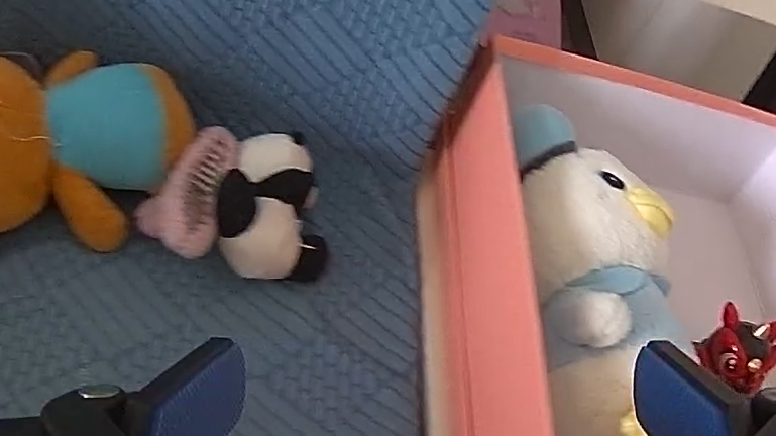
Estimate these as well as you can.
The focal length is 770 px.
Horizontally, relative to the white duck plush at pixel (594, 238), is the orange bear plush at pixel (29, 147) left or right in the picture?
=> left
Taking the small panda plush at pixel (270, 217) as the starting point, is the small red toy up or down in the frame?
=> down
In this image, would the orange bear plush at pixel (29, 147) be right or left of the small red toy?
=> left
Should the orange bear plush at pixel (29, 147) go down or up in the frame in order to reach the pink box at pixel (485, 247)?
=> down
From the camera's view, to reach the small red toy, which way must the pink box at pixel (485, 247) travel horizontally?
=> right
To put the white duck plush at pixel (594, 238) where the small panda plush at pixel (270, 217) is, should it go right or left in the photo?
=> left
